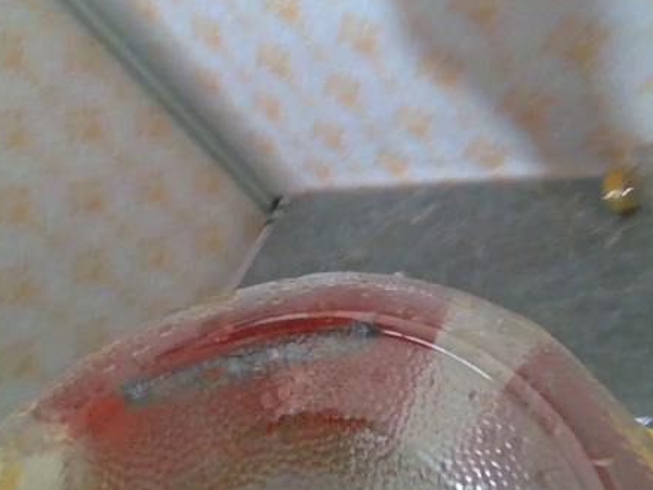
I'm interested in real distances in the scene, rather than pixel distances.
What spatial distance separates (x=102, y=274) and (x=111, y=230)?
0.061 m

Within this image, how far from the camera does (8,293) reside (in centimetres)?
72.8

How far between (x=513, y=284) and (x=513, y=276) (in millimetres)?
11

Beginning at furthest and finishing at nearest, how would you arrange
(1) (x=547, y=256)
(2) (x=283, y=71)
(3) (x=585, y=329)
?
(2) (x=283, y=71) > (1) (x=547, y=256) > (3) (x=585, y=329)

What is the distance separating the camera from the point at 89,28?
0.772 metres

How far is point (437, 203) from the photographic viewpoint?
70.9cm

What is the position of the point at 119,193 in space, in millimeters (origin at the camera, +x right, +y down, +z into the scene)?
(-285, -72, 817)

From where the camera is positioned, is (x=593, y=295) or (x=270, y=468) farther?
(x=593, y=295)

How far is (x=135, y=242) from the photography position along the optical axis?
83.7cm

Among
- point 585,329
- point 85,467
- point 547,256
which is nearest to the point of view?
point 85,467

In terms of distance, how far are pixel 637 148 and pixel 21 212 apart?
709 mm

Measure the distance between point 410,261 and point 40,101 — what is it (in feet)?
1.650

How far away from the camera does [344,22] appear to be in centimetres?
59.9

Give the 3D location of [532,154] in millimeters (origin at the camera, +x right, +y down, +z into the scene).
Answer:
(229, -100, 624)

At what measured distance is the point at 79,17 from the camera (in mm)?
762

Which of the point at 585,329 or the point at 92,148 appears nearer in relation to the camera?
the point at 585,329

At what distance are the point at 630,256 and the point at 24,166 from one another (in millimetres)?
695

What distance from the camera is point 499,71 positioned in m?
0.554

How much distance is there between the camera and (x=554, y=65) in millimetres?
517

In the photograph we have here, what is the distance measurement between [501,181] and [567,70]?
0.584 feet

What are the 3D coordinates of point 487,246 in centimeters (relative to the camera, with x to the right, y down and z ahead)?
(17.5, 0.2, 61.7)

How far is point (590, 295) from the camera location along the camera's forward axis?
509mm

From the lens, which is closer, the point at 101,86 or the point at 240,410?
the point at 240,410
